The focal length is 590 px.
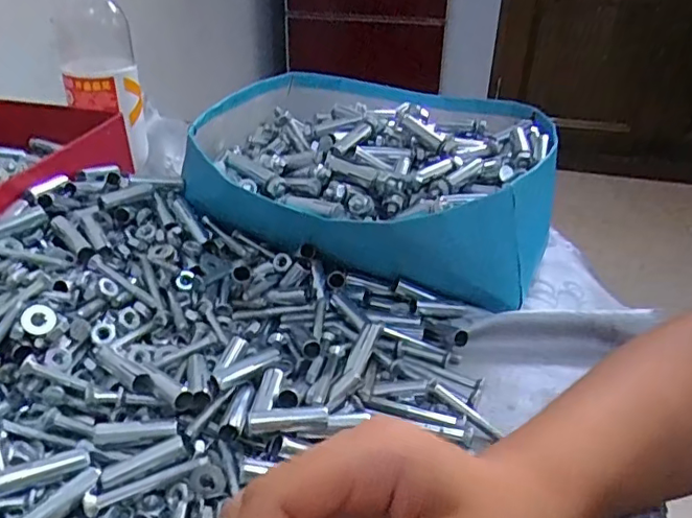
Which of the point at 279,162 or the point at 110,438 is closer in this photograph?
the point at 110,438

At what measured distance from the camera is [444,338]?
376 millimetres

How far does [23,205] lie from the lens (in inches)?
15.52

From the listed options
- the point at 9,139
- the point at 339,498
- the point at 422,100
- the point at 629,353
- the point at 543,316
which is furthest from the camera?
the point at 422,100

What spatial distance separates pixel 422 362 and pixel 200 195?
0.204 m

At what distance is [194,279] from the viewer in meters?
0.390

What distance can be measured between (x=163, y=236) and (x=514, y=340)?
0.807 ft

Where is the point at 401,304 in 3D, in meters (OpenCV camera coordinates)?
(0.038, 0.031, 0.402)

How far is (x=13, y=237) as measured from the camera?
0.369m

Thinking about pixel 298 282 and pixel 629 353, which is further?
pixel 298 282

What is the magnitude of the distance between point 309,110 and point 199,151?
0.751 ft

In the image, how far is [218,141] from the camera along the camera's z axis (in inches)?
19.79

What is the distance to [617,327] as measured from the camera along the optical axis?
1.274ft

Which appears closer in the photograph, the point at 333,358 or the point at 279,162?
the point at 333,358

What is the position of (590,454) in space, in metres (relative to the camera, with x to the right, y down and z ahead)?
(0.100, 0.080, 0.240)

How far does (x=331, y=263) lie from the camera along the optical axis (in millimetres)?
418

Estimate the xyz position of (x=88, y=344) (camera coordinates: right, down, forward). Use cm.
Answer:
(-14.6, 4.8, 33.7)

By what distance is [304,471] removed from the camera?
0.167m

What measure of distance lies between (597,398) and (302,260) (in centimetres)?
20.1

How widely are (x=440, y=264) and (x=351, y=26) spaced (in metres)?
1.454

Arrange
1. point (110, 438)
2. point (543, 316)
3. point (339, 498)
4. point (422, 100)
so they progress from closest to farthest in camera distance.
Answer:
point (339, 498), point (110, 438), point (543, 316), point (422, 100)

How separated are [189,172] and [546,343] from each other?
0.278 metres

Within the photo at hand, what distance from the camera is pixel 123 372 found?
308 mm
